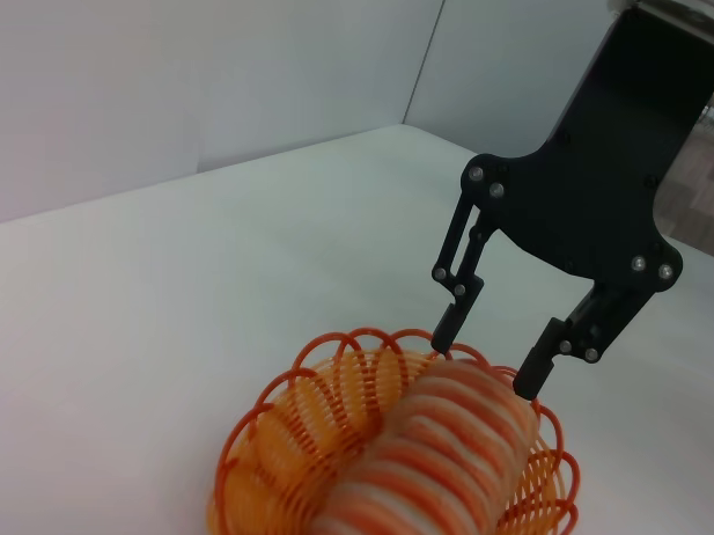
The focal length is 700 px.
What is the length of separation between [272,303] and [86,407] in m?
0.142

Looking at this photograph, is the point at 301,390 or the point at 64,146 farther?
the point at 64,146

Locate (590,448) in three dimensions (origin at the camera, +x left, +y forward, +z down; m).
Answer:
(-0.131, 0.400, 0.102)

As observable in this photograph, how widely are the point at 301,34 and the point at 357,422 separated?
38.6cm

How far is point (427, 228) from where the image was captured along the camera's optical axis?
0.608 metres

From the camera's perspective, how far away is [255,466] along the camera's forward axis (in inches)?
11.71

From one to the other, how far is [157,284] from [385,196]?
27.5cm

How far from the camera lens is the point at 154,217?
0.498m

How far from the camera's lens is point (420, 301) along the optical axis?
19.42 inches

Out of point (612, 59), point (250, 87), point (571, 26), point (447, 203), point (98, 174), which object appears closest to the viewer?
point (612, 59)

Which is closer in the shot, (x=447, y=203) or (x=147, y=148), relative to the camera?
(x=147, y=148)

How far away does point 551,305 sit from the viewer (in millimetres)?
541

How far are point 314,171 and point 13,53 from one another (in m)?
0.302

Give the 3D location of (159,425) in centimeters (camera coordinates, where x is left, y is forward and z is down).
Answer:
(9.2, 32.8, 7.3)

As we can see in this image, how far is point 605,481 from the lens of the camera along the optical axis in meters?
0.379

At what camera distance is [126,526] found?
277 mm

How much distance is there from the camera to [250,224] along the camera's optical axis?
52.7cm

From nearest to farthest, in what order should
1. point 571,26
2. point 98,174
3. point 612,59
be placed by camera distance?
point 612,59
point 98,174
point 571,26

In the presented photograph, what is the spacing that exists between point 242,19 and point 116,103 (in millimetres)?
125

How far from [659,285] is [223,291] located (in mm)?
282

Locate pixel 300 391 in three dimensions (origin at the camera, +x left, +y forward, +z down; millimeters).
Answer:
(26, 318, 56)

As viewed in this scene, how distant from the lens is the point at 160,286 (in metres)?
0.425
